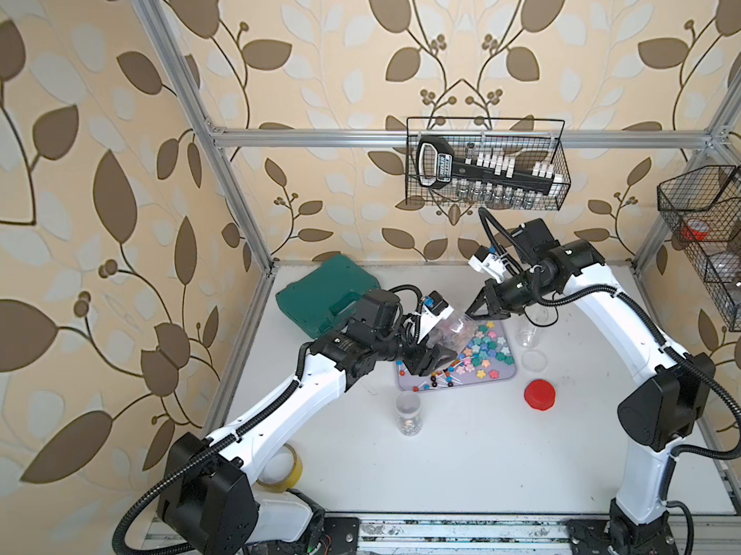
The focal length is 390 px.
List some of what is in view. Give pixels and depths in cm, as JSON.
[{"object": "open clear jar of candies", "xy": [408, 405], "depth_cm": 84.6}, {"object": "clear jar lid", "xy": [535, 361], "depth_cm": 101.2}, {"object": "red lidded jar in basket", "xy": [697, 231], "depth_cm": 82.5}, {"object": "black socket set holder", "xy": [494, 178], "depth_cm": 84.9}]
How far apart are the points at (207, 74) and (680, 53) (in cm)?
99.8
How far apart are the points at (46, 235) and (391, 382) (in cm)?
67.8
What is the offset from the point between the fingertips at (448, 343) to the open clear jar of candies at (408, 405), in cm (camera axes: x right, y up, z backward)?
-8.2, -14.2, -6.9
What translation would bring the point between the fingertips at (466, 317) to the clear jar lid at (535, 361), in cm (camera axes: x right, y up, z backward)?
20.0, -12.1, -22.2
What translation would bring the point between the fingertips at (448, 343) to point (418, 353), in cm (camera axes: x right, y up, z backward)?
-5.6, -0.9, 8.8
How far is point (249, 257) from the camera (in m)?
1.203
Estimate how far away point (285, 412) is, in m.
0.477
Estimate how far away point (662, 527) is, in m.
0.662
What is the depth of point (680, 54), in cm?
80.7
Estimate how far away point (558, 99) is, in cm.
87.7
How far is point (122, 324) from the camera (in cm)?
70.4
